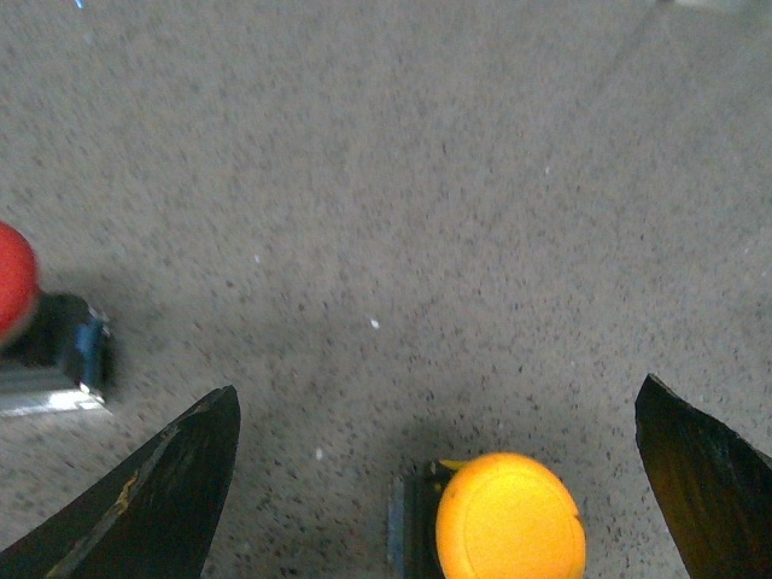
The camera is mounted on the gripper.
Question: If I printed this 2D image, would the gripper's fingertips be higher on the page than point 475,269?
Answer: No.

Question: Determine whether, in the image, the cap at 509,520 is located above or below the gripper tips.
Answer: In the image, the cap at 509,520 is below the gripper tips.

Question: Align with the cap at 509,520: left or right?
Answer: To line up with the cap at 509,520, the gripper must shift right.

